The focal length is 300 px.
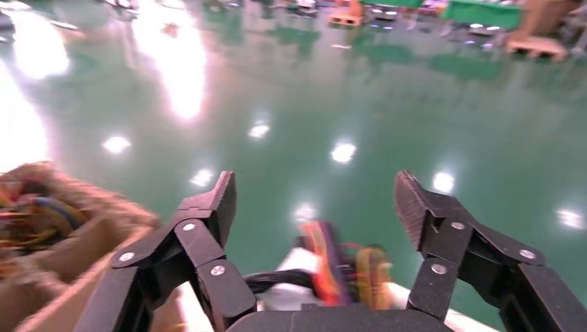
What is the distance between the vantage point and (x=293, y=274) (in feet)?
1.048

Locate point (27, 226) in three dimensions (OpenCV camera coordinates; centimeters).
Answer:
(-34.2, 7.3, 38.1)

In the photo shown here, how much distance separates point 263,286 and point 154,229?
0.514 ft

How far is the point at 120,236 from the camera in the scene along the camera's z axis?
0.405 metres

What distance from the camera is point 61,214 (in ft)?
1.231

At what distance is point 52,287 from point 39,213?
0.121 metres

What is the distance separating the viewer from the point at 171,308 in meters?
0.421

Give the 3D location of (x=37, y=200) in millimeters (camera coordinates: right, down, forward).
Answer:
(-314, 38, 363)

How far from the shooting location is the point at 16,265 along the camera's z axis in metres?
0.339

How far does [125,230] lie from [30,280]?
101 millimetres

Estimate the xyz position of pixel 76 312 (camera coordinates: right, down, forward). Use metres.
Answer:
(-0.213, 0.140, 0.291)

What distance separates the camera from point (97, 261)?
0.399m

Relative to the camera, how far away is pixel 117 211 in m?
0.387

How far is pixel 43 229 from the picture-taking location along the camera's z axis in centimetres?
40.1

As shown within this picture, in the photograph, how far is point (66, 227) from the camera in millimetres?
382
